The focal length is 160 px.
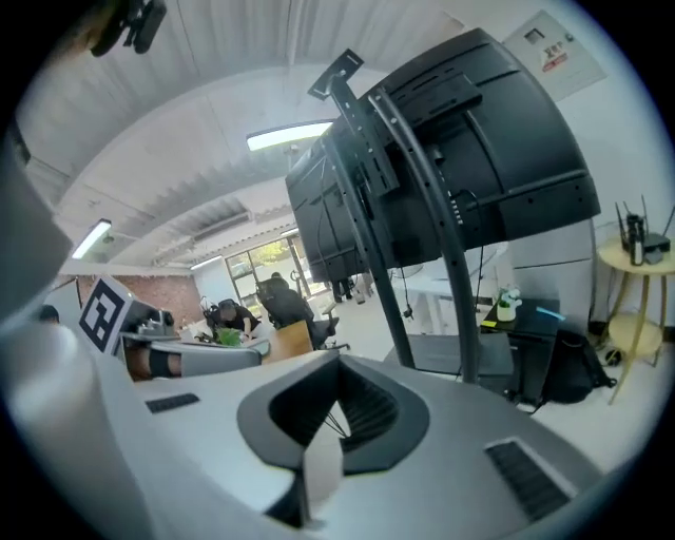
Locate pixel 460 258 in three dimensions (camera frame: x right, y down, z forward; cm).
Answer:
(26.9, -2.2, 29.7)

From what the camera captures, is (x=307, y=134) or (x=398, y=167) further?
(x=307, y=134)

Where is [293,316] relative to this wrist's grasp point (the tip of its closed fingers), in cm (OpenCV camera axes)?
(-39.0, 38.6, 127.9)

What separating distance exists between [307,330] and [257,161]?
2.54 metres

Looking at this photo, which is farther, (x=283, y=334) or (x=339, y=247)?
(x=283, y=334)

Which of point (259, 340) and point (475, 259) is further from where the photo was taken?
point (259, 340)

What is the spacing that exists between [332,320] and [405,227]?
4.538ft

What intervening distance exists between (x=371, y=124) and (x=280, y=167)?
8.546 ft

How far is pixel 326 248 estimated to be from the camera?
754 mm

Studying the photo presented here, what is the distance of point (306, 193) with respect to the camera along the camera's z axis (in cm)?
63.8

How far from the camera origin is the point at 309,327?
144.2cm

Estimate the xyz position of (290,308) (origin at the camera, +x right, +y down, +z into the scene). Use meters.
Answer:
(-0.418, 0.355, 1.366)

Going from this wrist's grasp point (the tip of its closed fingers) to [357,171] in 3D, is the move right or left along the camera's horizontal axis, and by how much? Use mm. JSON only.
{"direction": "right", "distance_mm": 70}

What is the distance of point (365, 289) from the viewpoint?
12.091 ft

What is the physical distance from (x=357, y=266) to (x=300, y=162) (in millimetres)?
663

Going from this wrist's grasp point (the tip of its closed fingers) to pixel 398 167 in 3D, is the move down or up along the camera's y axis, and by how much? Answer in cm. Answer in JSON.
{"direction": "up", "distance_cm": 35.3}

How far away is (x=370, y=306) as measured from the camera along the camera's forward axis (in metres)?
3.05

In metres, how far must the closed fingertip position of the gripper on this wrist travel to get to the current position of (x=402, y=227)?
0.44

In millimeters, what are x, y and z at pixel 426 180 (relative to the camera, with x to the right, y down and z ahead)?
(196, -193, 296)

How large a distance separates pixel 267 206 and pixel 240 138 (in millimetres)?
2064

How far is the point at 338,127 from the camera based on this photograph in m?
0.55

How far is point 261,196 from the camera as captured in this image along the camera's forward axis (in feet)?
9.82

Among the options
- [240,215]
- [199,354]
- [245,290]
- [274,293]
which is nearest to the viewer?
[199,354]

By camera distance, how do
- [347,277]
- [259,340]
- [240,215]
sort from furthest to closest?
1. [240,215]
2. [259,340]
3. [347,277]

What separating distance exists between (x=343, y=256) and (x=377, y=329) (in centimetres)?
178.2

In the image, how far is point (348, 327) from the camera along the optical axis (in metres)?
2.48

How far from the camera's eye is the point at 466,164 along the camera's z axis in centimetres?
30.7
